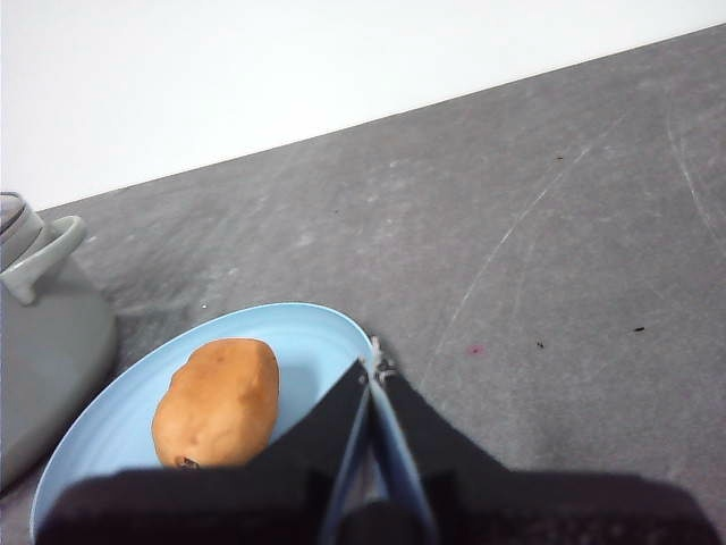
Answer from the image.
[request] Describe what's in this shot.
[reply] A gripper is over the edge of a plate holding a lumpy, potato-like item, with a grey container to the left on a scuffed dark grey surface.
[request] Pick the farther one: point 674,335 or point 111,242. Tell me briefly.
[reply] Point 111,242, I'd say.
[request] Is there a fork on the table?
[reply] No, there's no fork in view.
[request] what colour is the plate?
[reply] Light blue
